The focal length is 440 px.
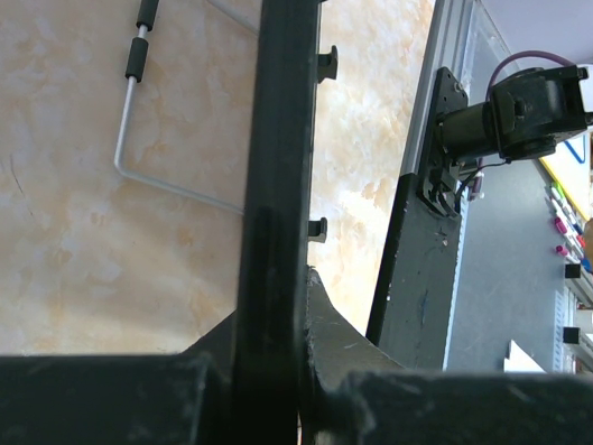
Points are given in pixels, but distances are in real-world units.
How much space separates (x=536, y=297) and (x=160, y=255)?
65.8 centimetres

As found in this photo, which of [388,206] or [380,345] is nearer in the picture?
[380,345]

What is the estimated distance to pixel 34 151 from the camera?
22.9 centimetres

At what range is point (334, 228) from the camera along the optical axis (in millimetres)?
398

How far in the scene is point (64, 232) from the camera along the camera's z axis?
0.235 meters

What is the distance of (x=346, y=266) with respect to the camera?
1.323ft

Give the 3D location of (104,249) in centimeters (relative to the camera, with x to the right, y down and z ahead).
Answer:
(-11.1, 1.6, 24.9)

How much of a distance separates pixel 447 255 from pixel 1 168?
1.501ft

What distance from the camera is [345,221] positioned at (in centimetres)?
41.0

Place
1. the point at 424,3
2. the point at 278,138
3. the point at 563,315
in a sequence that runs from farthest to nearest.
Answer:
the point at 563,315, the point at 424,3, the point at 278,138

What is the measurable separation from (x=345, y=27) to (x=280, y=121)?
427mm

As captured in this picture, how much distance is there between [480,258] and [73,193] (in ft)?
1.685

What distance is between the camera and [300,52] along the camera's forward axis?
0.066 m

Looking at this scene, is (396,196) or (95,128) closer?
(95,128)

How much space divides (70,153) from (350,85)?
0.286 m

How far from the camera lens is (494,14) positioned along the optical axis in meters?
0.733

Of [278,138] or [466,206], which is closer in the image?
[278,138]

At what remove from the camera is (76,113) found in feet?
0.810

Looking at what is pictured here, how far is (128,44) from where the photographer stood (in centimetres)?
27.4

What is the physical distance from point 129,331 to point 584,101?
456mm

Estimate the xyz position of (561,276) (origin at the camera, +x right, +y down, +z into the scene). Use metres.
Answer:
(0.487, 0.099, 0.816)

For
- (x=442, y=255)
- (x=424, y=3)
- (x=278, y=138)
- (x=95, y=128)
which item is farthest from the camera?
(x=424, y=3)

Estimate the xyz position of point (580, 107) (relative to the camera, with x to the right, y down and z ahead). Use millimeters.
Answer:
(275, -112, 431)
